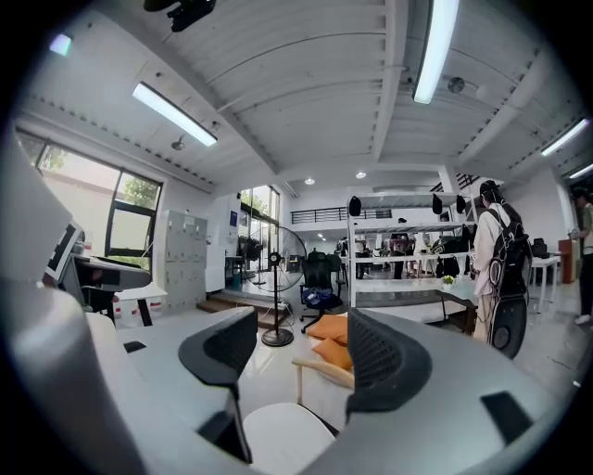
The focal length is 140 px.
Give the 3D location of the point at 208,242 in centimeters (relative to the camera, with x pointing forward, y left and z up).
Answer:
(300.0, 220.8, -14.4)

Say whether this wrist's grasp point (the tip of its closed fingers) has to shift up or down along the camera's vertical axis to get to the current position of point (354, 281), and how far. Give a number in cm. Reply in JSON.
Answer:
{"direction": "down", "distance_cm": 53.3}

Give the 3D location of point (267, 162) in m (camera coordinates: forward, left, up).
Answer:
(2.484, 0.639, 1.418)

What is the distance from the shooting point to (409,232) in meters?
2.23

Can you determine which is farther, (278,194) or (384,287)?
(278,194)

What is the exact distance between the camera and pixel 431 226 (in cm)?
164.8

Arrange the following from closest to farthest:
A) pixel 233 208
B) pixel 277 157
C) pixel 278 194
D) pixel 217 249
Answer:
pixel 277 157 < pixel 217 249 < pixel 233 208 < pixel 278 194

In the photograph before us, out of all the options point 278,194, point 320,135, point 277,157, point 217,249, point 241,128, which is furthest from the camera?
point 278,194

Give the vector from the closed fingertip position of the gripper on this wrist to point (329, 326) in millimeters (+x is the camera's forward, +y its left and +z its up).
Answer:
(1260, -321, -923)

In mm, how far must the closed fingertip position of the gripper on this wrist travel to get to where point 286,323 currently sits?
2451

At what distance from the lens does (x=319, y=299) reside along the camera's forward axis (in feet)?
6.32

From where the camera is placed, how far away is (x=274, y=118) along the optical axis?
1.67 meters

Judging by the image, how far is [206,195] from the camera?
329.0 centimetres

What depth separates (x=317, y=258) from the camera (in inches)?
98.96

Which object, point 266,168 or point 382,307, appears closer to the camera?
point 382,307

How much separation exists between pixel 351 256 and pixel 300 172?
6.547 feet

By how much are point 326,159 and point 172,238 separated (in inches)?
133.03

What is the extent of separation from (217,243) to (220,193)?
139.3cm

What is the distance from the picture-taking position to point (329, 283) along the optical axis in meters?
2.31

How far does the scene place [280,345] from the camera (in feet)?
4.86

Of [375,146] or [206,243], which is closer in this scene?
[375,146]

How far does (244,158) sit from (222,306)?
301.9 cm

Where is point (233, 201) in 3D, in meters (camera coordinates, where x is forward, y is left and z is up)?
(4.283, 2.216, 1.142)

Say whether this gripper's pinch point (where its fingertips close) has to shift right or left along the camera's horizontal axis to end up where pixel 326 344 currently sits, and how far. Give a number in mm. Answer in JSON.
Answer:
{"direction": "right", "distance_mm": 241}

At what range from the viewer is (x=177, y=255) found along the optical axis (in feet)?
7.08

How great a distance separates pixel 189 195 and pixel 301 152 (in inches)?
110.64

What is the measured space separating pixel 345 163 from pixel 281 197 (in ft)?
14.61
